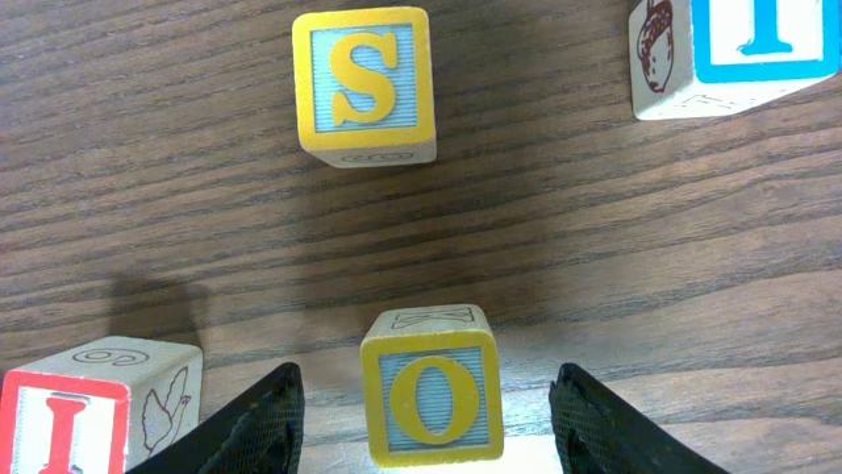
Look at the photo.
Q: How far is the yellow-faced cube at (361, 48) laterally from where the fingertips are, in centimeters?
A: left by 1.3 centimeters
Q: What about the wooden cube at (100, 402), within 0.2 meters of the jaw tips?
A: yes
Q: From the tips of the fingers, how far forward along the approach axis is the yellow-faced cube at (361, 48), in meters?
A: roughly 0.030 meters
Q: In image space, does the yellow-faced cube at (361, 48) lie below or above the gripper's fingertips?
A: above
